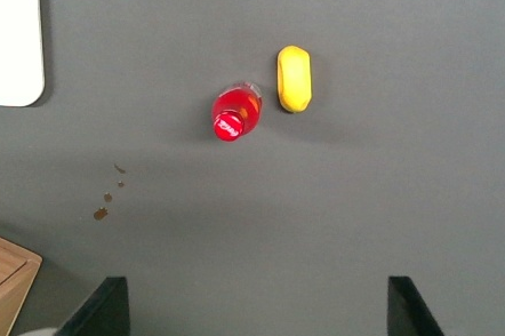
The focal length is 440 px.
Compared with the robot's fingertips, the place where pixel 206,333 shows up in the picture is lower.
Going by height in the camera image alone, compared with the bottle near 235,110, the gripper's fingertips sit lower.
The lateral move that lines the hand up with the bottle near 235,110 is 0.035m left.
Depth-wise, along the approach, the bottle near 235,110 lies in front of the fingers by 0.279m.
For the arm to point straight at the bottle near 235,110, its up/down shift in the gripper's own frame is 0.041m up.
